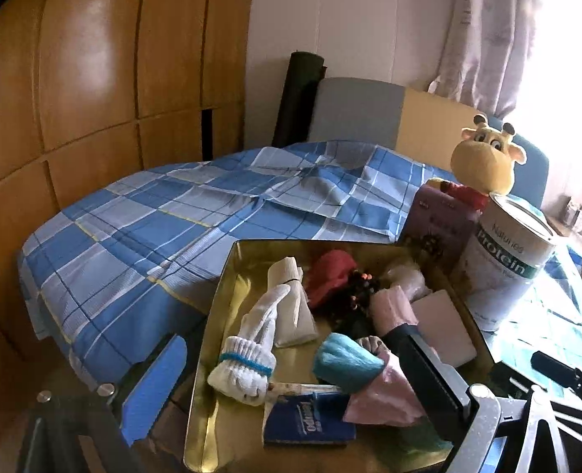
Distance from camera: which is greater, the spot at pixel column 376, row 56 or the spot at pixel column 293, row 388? the spot at pixel column 376, row 56
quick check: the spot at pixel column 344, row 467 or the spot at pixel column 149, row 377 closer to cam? the spot at pixel column 149, row 377
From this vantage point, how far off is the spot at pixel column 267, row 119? 136.7 centimetres
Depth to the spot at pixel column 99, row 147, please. 63.8 centimetres
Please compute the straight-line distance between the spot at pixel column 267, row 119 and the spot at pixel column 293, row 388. 143.7 centimetres
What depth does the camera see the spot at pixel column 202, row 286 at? 32.1 centimetres
